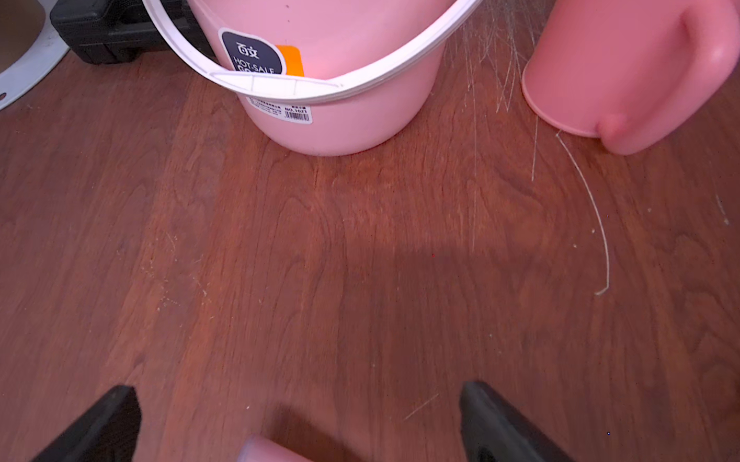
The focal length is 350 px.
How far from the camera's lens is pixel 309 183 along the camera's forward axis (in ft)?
0.942

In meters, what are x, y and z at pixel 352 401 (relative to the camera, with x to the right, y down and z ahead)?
(-0.013, 0.097, 0.226)

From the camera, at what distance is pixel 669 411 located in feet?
0.759

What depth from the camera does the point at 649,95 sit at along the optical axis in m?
0.236

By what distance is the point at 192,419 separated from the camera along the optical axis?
220 mm

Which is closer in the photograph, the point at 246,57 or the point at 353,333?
the point at 246,57

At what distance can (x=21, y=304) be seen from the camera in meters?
0.251

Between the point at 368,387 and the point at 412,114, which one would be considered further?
the point at 412,114

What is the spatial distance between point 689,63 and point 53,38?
2.004ft

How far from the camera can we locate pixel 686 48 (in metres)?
0.209

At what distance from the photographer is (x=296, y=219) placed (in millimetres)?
275

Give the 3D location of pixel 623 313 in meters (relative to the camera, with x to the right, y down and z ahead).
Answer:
(0.148, 0.045, 0.249)

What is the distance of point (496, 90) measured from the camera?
1.036 ft

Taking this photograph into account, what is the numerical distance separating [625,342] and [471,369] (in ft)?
0.293

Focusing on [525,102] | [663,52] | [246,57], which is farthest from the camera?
[525,102]

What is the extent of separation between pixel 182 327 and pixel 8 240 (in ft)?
0.691

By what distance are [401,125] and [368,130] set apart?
0.032m

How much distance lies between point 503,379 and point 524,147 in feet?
0.524

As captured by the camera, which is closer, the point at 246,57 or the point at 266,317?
the point at 246,57

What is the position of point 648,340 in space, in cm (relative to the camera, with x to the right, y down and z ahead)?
(15.7, 5.8, 24.4)

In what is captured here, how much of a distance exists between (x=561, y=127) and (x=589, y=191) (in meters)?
0.048

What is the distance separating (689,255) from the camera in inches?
10.29

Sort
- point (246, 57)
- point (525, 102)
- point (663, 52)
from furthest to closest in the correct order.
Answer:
point (525, 102), point (663, 52), point (246, 57)
